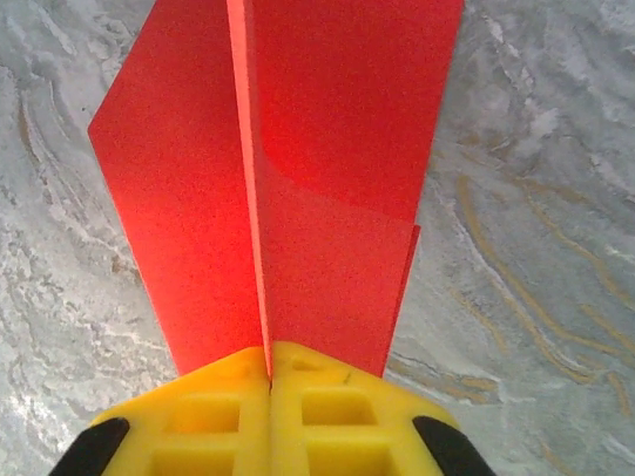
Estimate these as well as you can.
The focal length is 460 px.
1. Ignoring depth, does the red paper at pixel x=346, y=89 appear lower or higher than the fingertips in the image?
Higher.
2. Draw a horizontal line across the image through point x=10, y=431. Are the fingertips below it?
No.
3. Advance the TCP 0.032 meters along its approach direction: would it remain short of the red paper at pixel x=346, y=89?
Yes.
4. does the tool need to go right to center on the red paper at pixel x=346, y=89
Yes.
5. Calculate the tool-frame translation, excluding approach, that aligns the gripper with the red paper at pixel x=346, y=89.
Right: 0.022 meters; up: 0.044 meters.
